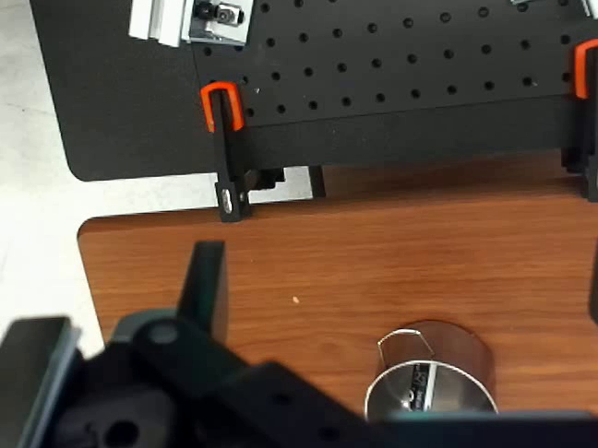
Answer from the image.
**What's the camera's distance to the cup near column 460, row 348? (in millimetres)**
500 mm from the camera.

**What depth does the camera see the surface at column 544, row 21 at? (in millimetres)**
Approximately 457 mm.

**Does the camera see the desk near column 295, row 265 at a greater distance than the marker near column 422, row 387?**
yep

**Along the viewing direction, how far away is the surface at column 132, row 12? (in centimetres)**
Roughly 49.7 cm.

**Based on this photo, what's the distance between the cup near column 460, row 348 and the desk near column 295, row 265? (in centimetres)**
approx 14.5 cm

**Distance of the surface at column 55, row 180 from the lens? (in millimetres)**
The depth is 1642 mm.

